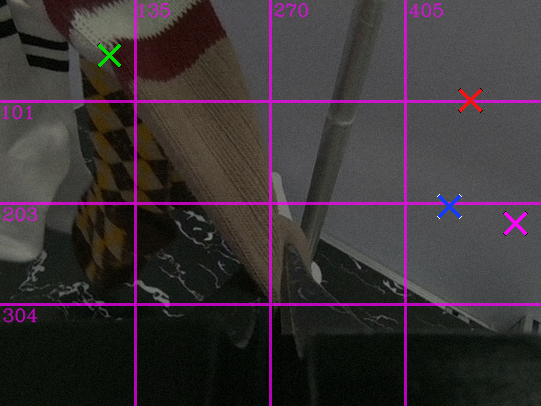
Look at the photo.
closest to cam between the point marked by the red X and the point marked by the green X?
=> The point marked by the green X.
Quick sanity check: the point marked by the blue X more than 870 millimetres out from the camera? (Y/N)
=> N.
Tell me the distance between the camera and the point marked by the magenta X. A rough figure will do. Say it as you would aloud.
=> Five hundred thirteen millimetres.
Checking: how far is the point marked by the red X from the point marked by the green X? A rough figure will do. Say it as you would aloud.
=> Four hundred fifty-two millimetres.
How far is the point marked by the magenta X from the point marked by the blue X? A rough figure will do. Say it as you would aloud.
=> Seventy-eight millimetres.
